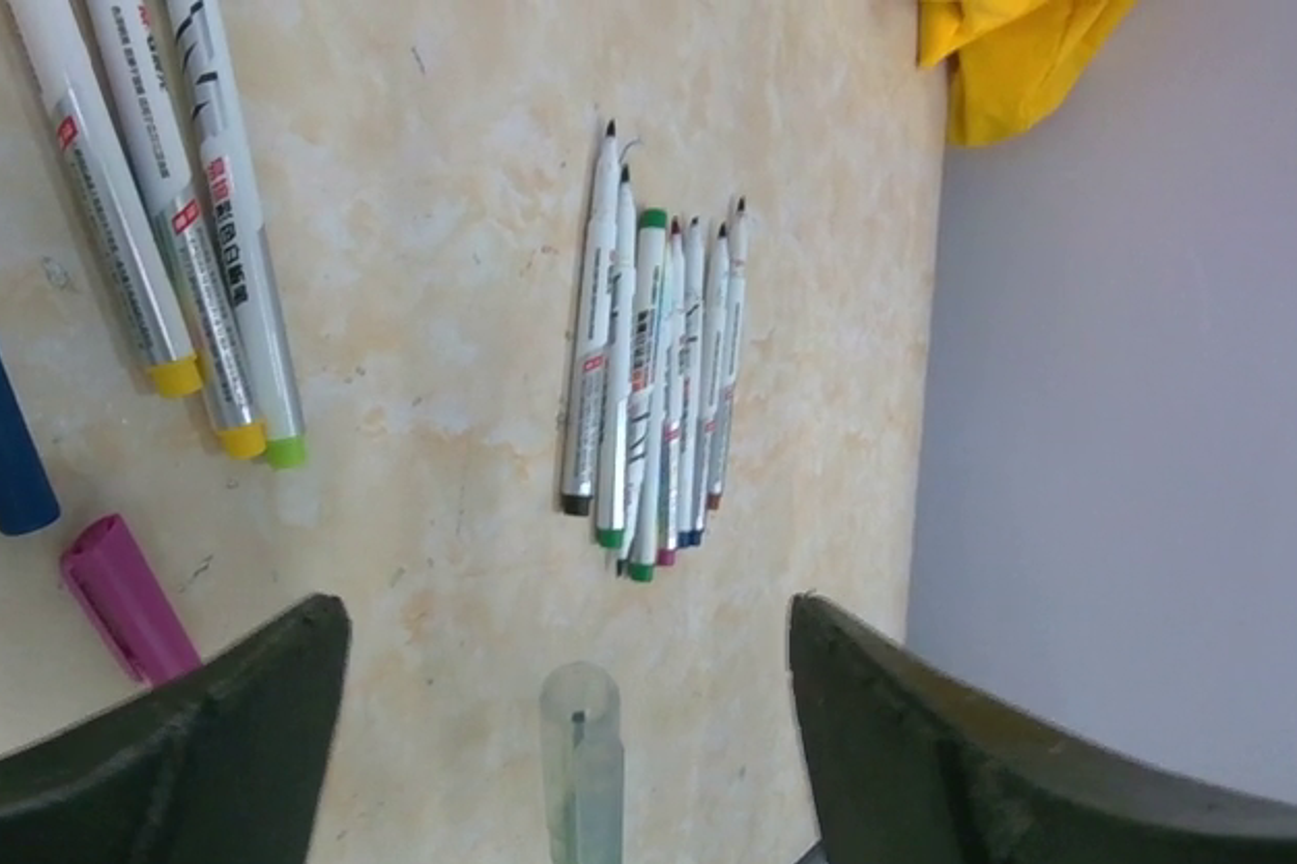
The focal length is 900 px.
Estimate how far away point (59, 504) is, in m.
0.175
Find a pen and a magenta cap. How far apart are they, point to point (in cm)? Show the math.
Pen: pixel (106, 216), depth ≈ 16.9 cm
Magenta cap: pixel (106, 574), depth ≈ 17.5 cm
Gap across the image ≈ 6.9 cm
Depth gap = 17.5 - 16.9 = 0.6 cm
Distance = √(gap across the image² + depth gap²) = √(6.9² + 0.6²) = 6.9 cm
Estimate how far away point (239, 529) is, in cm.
20.9
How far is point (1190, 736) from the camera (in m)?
0.634
